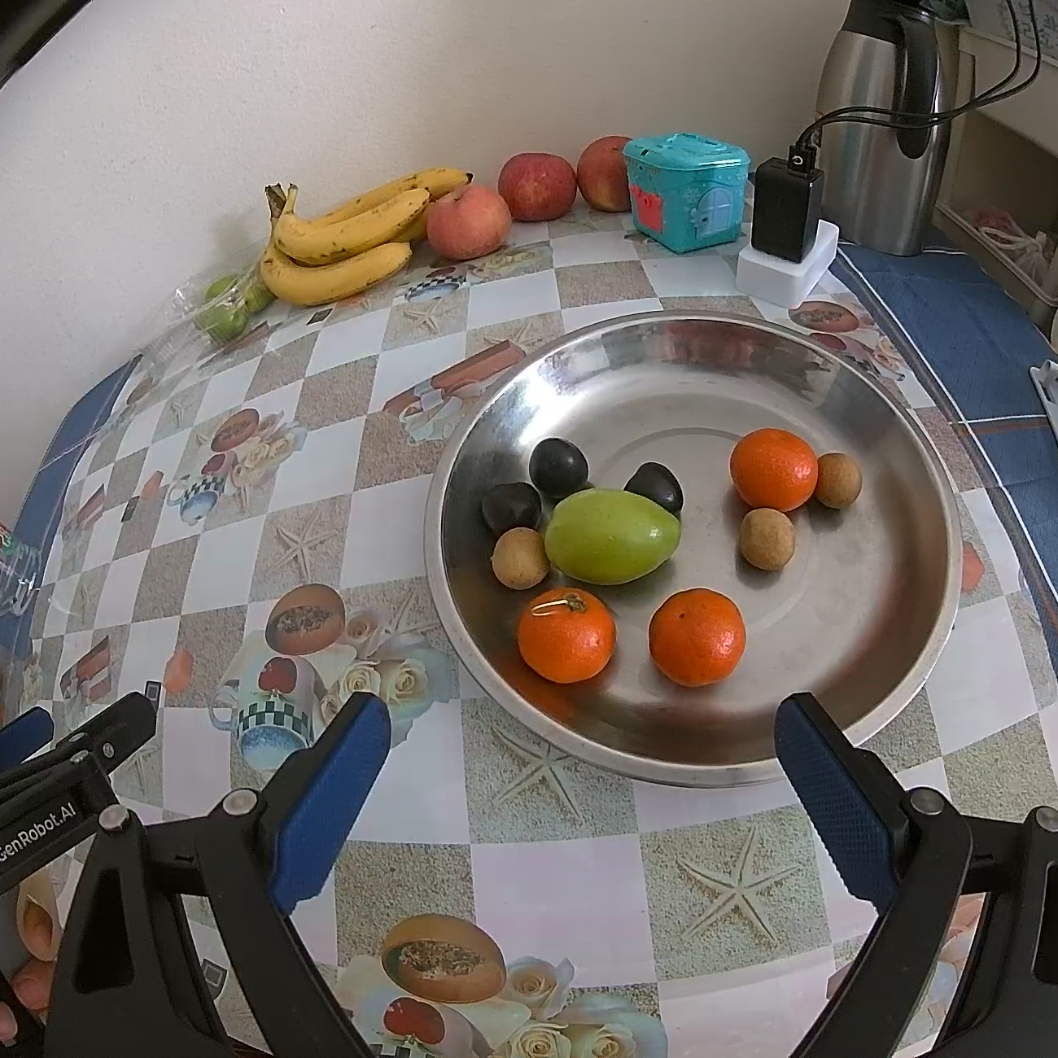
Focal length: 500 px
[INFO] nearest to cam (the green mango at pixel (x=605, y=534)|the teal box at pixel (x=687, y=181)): the green mango
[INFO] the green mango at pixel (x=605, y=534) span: 0.05 metres
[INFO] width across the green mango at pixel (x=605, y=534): 0.04 metres
